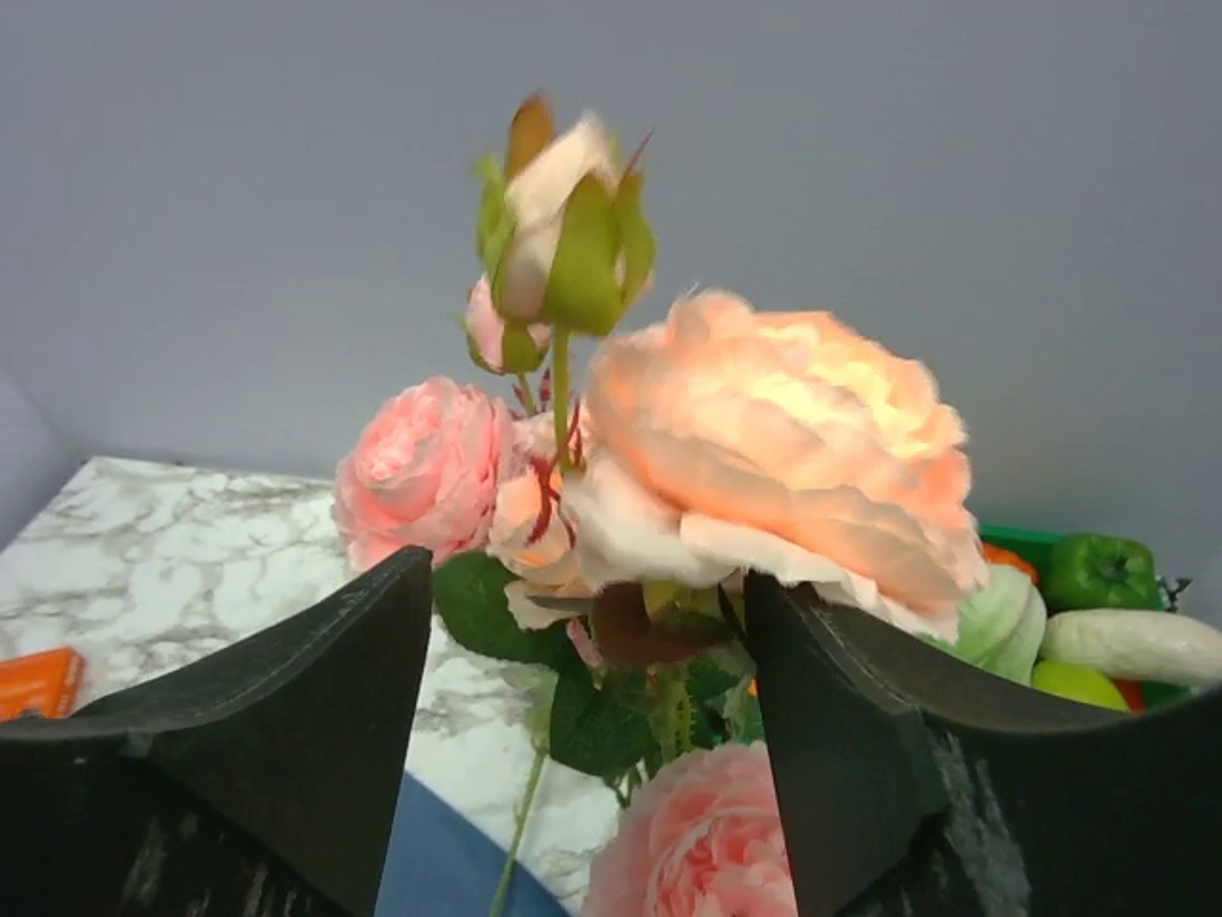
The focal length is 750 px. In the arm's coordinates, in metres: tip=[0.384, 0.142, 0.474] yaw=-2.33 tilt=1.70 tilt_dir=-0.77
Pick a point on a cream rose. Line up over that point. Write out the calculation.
Cream rose: at (770, 444)
Going straight down, the gripper lands at: (585, 561)
Offset right in the image ≈ 0.032 m
Offset up in the image ≈ -0.004 m
Image right, in the arm's axes = (cos(yaw), sin(yaw)) = (cos(-2.33), sin(-2.33)) = (-0.688, -0.725)
Image up, in the arm's axes = (-sin(yaw), cos(yaw)) = (0.725, -0.688)
Move = offset right × image right + offset up × image up = 0.032 × (-0.688, -0.725) + (-0.004) × (0.725, -0.688) = (-0.025, -0.020) m
Goal = tip + move = (0.384, 0.142) + (-0.025, -0.020) = (0.359, 0.122) m
Distance to move = √((-0.025)² + (-0.020)²) = 0.032 m
Lined up to begin with (within 0.02 m)? 0.032 ≥ 0.02, so no
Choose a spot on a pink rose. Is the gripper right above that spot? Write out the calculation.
Pink rose: at (697, 849)
Going straight down, the gripper lands at: (585, 561)
Offset right in the image ≈ 0.021 m
Offset up in the image ≈ -0.034 m
Image right, in the arm's axes = (cos(yaw), sin(yaw)) = (cos(-2.33), sin(-2.33)) = (-0.688, -0.725)
Image up, in the arm's axes = (-sin(yaw), cos(yaw)) = (0.725, -0.688)
Move = offset right × image right + offset up × image up = 0.021 × (-0.688, -0.725) + (-0.034) × (0.725, -0.688) = (-0.039, 0.008) m
Goal = tip + move = (0.384, 0.142) + (-0.039, 0.008) = (0.345, 0.150) m
Distance to move = √((-0.039)² + 0.008²) = 0.040 m
Lined up (within 0.02 m)? 0.040 ≥ 0.02, so no
